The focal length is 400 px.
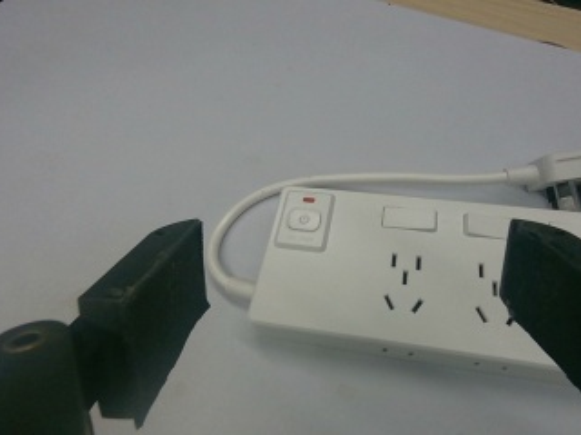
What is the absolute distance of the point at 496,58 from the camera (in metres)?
0.307

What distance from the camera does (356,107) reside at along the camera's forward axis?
299mm

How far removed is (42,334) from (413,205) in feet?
0.625

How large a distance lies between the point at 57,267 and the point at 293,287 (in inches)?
6.39

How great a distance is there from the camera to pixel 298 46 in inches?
13.85

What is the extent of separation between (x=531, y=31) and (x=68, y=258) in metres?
0.402

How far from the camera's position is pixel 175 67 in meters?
0.360

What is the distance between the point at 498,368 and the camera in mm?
179

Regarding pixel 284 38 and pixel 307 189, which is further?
pixel 284 38

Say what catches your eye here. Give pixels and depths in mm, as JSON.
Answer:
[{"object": "power strip", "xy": [467, 280], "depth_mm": 190}]

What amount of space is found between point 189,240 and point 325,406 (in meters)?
0.143

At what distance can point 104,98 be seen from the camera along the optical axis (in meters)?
0.351

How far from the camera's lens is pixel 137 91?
350 millimetres

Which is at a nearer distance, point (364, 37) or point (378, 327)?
point (378, 327)

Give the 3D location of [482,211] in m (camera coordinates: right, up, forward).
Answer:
(0.105, 0.003, 0.209)

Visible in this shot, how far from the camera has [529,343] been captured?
0.170 m

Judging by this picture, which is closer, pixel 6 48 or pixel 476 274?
pixel 476 274

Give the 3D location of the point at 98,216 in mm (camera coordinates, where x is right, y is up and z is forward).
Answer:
(-132, 1, 280)
